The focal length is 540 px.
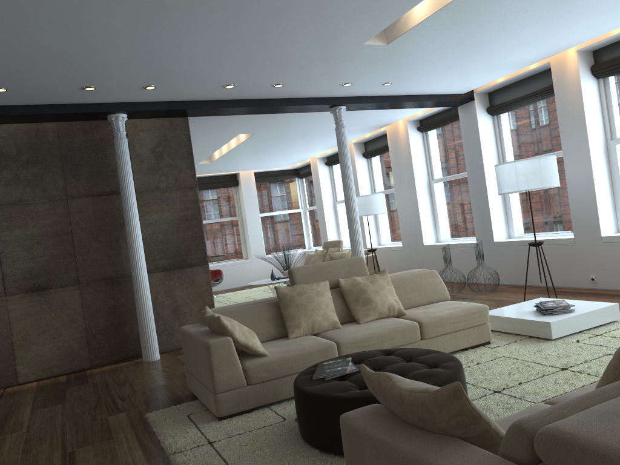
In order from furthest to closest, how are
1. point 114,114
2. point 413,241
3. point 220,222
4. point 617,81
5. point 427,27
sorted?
point 220,222, point 413,241, point 617,81, point 114,114, point 427,27

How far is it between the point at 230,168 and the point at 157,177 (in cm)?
645

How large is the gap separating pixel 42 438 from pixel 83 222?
114 inches

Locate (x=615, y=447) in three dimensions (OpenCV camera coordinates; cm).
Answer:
(69, 48, 121)

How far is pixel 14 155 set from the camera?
6.02 metres

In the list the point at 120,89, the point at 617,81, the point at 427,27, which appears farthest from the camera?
the point at 617,81

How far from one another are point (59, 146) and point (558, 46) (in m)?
5.96

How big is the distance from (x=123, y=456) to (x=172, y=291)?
3372mm

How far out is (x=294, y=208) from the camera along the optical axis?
49.9 feet

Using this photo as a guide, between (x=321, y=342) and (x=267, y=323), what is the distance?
578 mm

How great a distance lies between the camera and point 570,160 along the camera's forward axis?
6932mm

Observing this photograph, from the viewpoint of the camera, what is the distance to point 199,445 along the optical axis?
132 inches

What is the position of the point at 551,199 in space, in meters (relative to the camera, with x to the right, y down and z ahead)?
(3.45, -0.47, 7.68)

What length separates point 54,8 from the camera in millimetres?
3652

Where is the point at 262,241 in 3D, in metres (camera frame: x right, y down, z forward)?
(-1.27, 0.24, 14.38)

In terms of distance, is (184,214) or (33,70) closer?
(33,70)

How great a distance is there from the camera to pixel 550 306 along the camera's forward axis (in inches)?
194

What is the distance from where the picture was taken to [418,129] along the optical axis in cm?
1001

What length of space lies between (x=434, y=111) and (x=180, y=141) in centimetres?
466

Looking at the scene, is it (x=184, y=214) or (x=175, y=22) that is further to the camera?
(x=184, y=214)

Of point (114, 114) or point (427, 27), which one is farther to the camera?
point (114, 114)

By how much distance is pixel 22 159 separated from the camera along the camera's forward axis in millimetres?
6056

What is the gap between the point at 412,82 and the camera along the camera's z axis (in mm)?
7059
